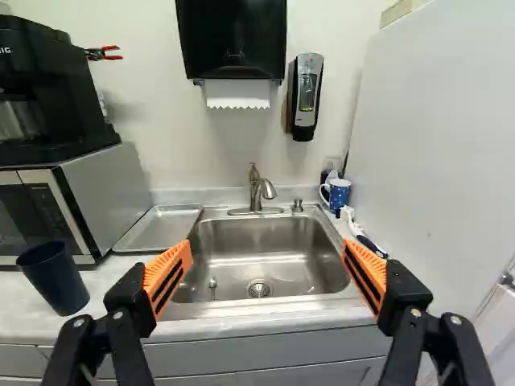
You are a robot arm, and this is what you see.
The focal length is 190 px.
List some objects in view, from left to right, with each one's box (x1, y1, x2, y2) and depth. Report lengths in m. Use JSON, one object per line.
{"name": "silver microwave", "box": [0, 143, 151, 265], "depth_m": 0.536}
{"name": "dark blue cup", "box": [16, 241, 89, 316], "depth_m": 0.394}
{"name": "red clamp", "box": [84, 45, 123, 61], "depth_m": 0.588}
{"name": "metal tray", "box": [113, 204, 202, 253], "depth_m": 0.782}
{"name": "stainless steel sink", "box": [162, 205, 356, 320], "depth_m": 0.870}
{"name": "black paper towel dispenser", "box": [175, 0, 286, 84], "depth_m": 0.516}
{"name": "silver faucet", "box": [228, 162, 284, 216], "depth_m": 0.757}
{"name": "soap dispenser", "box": [286, 53, 323, 142], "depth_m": 0.674}
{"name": "blue mug", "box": [319, 179, 352, 214], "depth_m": 0.805}

